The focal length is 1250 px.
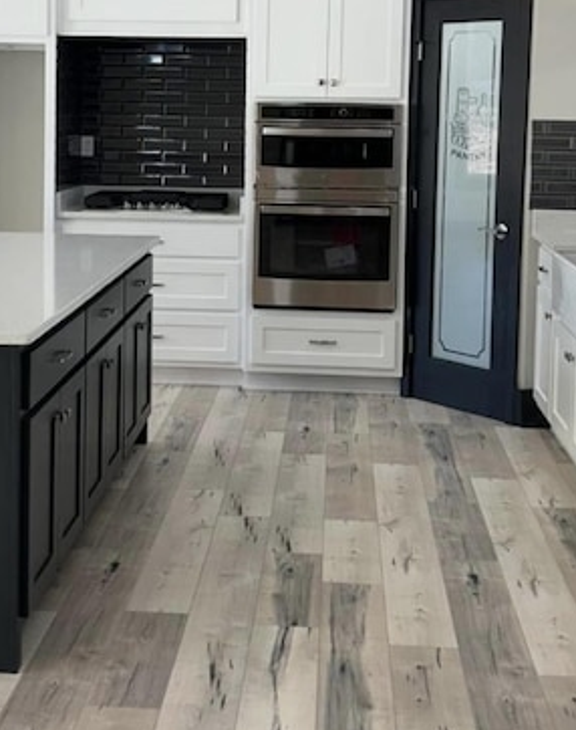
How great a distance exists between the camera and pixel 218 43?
6.33m

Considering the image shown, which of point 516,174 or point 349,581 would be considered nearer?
point 349,581

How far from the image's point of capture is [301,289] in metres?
6.03

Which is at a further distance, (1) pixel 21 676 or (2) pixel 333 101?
(2) pixel 333 101

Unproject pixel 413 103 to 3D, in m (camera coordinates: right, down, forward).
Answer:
(0.60, -1.24, 5.85)

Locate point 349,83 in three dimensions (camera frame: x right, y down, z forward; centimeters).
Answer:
(29, -133, 582)

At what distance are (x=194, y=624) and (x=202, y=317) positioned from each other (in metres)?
2.82

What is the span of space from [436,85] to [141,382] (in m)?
2.07

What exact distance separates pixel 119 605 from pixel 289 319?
2.68 metres

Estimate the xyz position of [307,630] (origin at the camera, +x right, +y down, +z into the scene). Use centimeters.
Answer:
(5, 70, 348)

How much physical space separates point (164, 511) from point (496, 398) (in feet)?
6.40

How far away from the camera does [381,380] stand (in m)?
6.25

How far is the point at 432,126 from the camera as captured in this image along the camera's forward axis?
5.85m

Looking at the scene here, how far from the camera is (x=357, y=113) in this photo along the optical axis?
5.86m

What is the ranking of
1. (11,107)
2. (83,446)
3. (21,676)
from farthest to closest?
(11,107) → (83,446) → (21,676)

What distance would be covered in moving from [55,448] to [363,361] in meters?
2.88

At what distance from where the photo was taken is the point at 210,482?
4729mm

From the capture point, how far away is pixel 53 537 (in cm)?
345

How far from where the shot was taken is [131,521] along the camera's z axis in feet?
14.0

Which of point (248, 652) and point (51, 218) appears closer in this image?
point (248, 652)

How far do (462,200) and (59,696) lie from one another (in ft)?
11.1

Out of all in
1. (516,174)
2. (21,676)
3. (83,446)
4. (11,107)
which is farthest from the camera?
(11,107)

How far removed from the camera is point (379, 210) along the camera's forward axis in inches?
232
